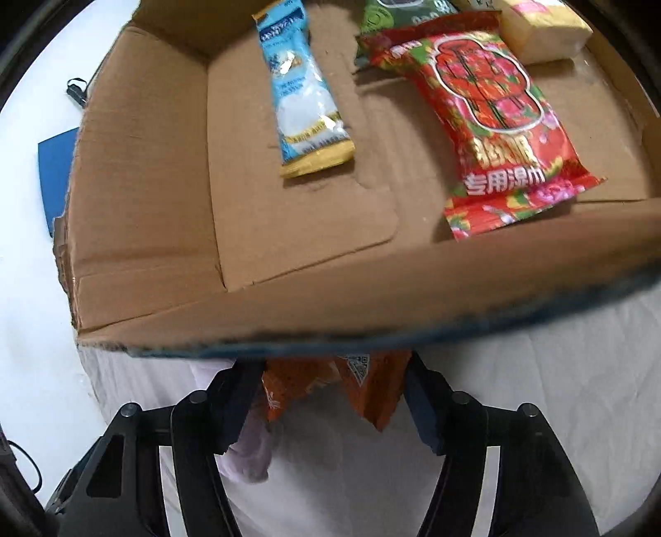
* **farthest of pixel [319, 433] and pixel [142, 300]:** pixel [319, 433]
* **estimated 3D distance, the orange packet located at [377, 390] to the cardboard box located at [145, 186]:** 151 mm
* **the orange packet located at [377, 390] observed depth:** 93 mm
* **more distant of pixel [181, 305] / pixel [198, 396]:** pixel [181, 305]
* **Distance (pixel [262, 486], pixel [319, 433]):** 91 mm
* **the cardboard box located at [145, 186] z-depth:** 103 mm
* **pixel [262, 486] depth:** 142 mm
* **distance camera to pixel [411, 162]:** 96 mm
